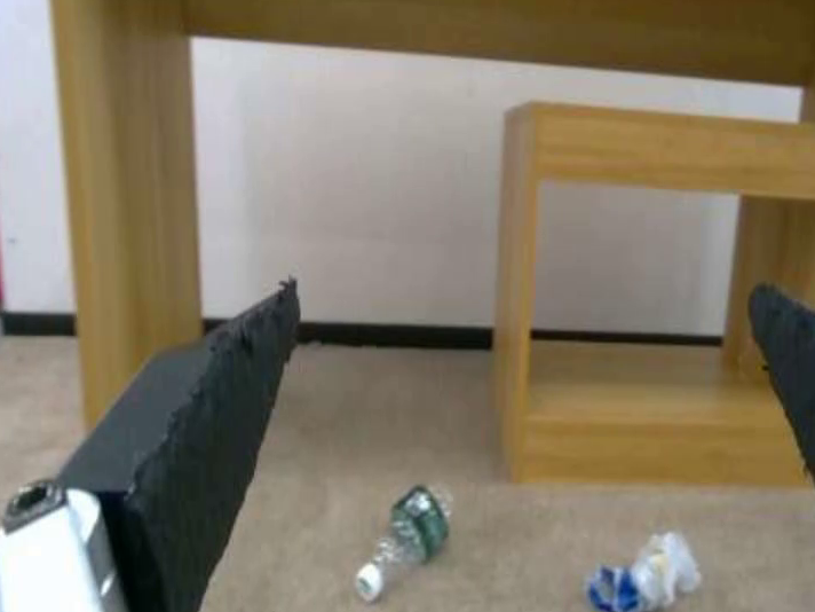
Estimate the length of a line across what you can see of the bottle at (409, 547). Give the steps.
True span ≈ 6.4 cm
Opposite edges: (386, 535), (430, 558)
Apparent span = √((430 - 386)² + (558 - 535)²) = 50 px
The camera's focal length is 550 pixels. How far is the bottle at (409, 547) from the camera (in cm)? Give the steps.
Depth = focal length · true span / apparent span = 550 · 6.4 / 50 = 70.4 cm
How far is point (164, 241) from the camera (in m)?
0.997
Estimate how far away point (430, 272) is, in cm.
146.9
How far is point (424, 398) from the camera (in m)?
1.206
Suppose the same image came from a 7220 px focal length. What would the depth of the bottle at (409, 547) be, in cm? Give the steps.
Depth = focal length · true span / apparent span = 7220 · 6.4 / 50 = 924.2 cm
